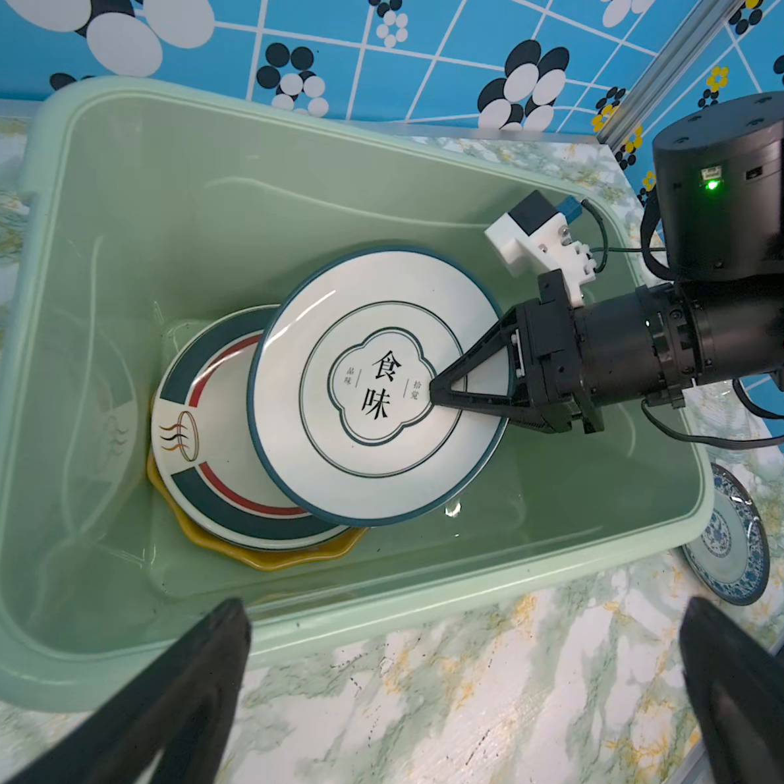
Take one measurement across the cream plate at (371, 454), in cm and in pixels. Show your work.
Actual span ≈ 17.0 cm
Edges: (367, 252), (384, 524)
Span in pixels = √((384 − 367)² + (524 − 252)²) = 273 px
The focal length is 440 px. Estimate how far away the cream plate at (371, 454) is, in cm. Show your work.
Distance from the camera = focal length × actual span / span in pixels = 440 × 17.0 / 273 = 27.4 cm
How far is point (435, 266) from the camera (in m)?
0.317
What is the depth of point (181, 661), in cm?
7.5
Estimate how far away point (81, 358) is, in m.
0.198
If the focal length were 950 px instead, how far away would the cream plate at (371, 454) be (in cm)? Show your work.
Distance from the camera = focal length × actual span / span in pixels = 950 × 17.0 / 273 = 59.2 cm
